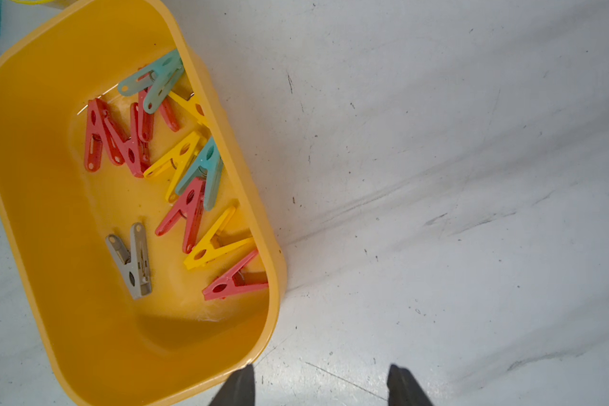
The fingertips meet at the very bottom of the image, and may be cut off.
In the wrist camera image, what side-to-side and up-down translation aligns the tool tip with the red peg seen at 99,111? I need it in centimeters. Round it. Use a full sentence.
Answer: Pointing the fingers straight at the red peg seen at 99,111 calls for a shift of 19 centimeters left and 3 centimeters up.
Looking at the image, does the red clothespin seen at 229,286 sit to the right of the end effector?
Answer: No
Teleop check — nudging the hand 30 centimeters forward, would it still be short of the red peg seen at 99,111?
Answer: No
How far is the red clothespin seen at 229,286 beyond where the jaws currently end, along the gripper axis? I need it in centimeters. Round it. Use a full sentence.
Answer: Looking down the gripper's axis, the fingertips are behind the red clothespin seen at 229,286 by 13 centimeters.
